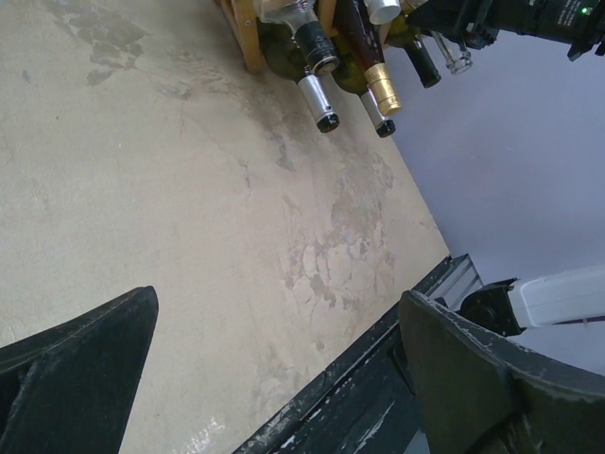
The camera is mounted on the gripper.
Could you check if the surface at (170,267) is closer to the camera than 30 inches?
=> yes
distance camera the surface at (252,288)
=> around 17.1 inches
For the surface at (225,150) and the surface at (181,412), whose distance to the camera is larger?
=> the surface at (225,150)
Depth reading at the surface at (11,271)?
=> around 11.2 inches
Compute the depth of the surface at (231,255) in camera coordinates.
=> around 16.9 inches
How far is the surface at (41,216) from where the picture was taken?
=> around 12.3 inches
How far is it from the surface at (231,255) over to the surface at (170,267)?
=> around 2.8 inches
